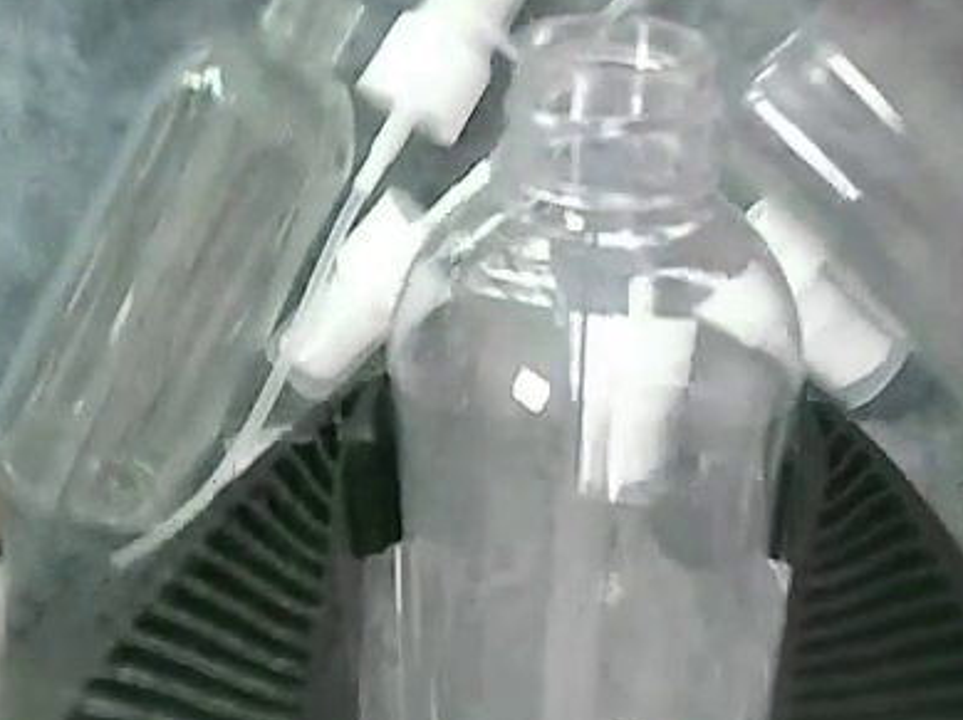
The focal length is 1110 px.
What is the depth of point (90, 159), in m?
0.248
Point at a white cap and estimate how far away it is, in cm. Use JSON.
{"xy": [429, 75], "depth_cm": 22.4}
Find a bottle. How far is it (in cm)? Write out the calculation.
Position in the image: (142, 342)
Edge pixels: (99, 192), (288, 290)
Size in pixels = sqrt((288 - 99)**2 + (290 - 192)**2) = 213 px
Physical size ~ 4.9 cm
Distance = focal length * physical size / size in pixels = 1110 * 4.9 / 213 = 25.5 cm
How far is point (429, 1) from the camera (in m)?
0.228
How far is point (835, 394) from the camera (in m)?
0.219
